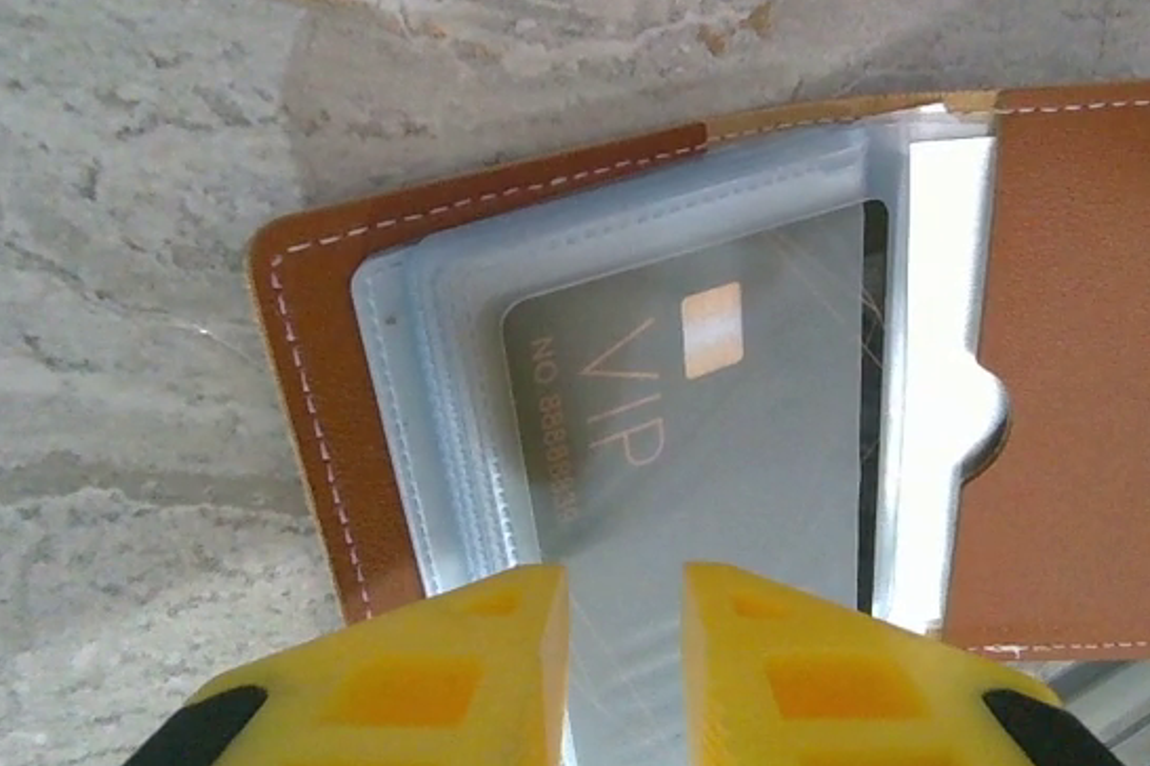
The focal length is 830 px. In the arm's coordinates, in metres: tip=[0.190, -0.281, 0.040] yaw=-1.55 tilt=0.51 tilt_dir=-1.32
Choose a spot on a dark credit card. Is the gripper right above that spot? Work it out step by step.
Dark credit card: pixel (706, 424)
Spot straight below the gripper: (582, 556)
Gap right in the picture ~ 0.017 m
Gap up in the picture ~ 0.015 m
Picture right, in the arm's axes = (cos(yaw), sin(yaw)) = (cos(-1.55), sin(-1.55)) = (0.021, -1.000)
Picture up, in the arm's axes = (-sin(yaw), cos(yaw)) = (1.000, 0.021)
Move = gap right * picture right + gap up * picture up = 0.017 * (0.021, -1.000) + 0.015 * (1.000, 0.021) = (0.015, -0.017) m
Goal = tip + move = (0.190, -0.281) + (0.015, -0.017) = (0.205, -0.298) m
Length of the move = sqrt(0.015**2 + (-0.017)**2) = 0.023 m
Lined up (within 0.02 m)? 0.023 >= 0.02, so no
